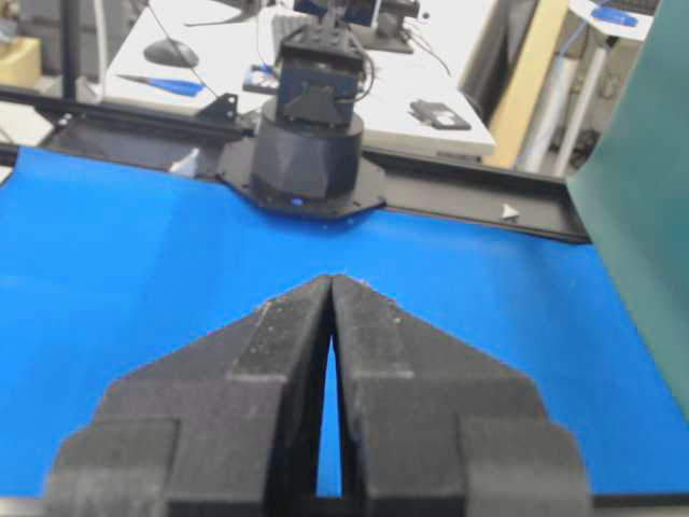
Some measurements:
Prompt: From where the camera sits, does the spot at x=384, y=457 lie nearer than the spot at x=629, y=218? Write 1 for yes and 0 for no.
Response: 1

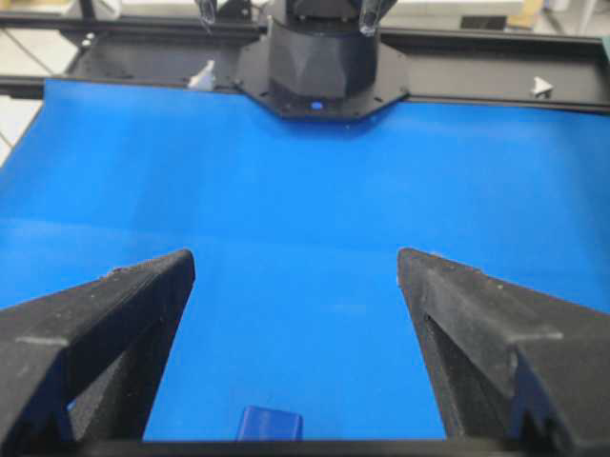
Prompt: From where the camera sits, does the spot at x=136, y=133 lie nearer than the spot at x=319, y=227? Write 1 for yes and 0 for no.
Response: 0

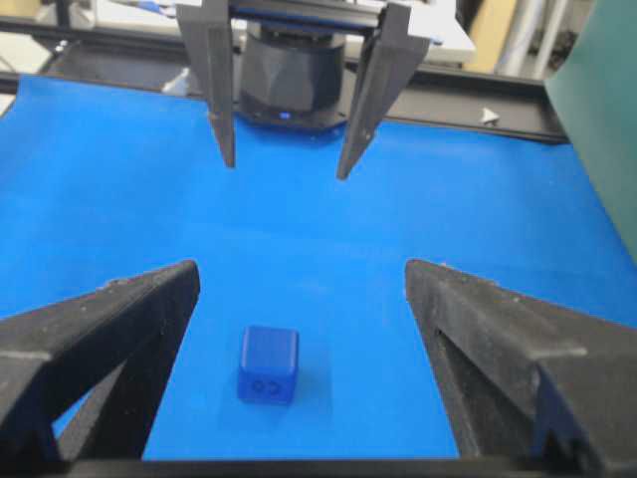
Prompt: From where the camera sits, does the spot at x=581, y=156 lie nearer than the spot at x=331, y=261? Write 1 for yes and 0 for no.
Response: 0

